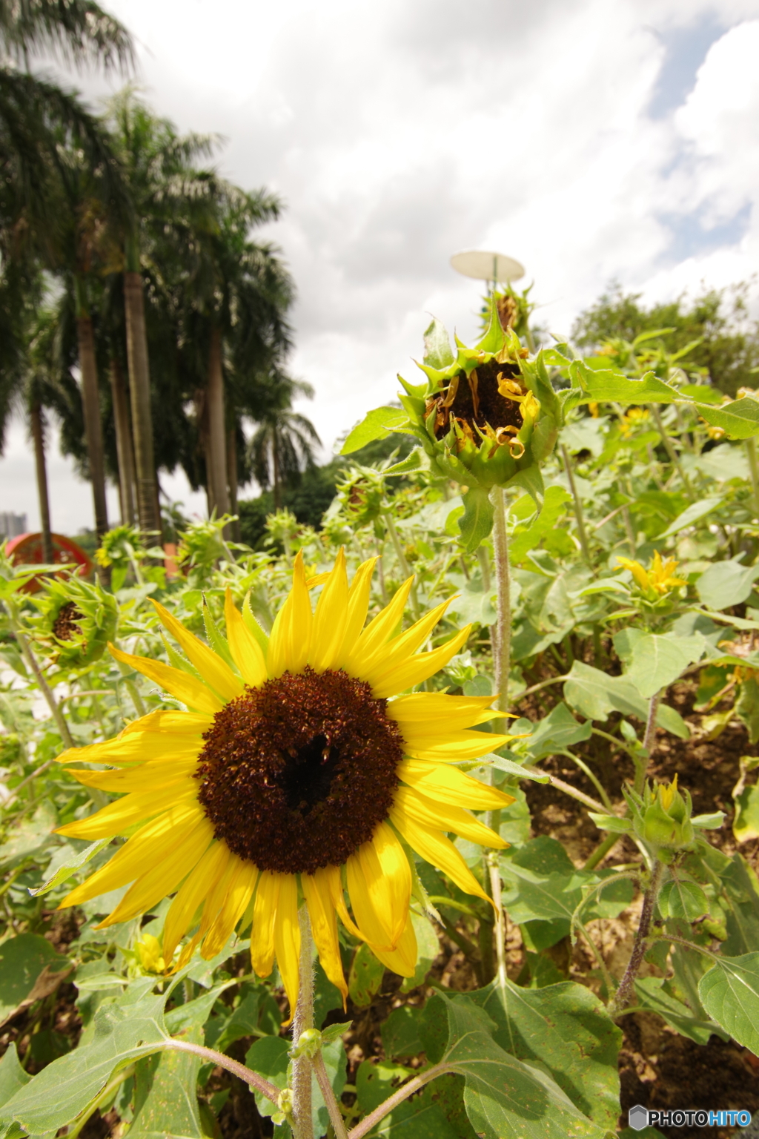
Any idea how wide the sunflower dark brown center at x=299, y=771 is?
Options: 4.0 cm | 8.4 cm | 1.9 cm
8.4 cm
What's the range from the camera to the hairy stem at x=639, y=942?
Options: 38.4 cm | 18.7 cm
38.4 cm
Which one is deeper in the image, the sunflower dark brown center at x=299, y=771 or the broad green leaf at x=560, y=1040?
Options: the sunflower dark brown center | the broad green leaf
the broad green leaf
The sunflower dark brown center at x=299, y=771 from the broad green leaf at x=560, y=1040, distance?
Options: 21.2 cm | 12.8 cm
21.2 cm
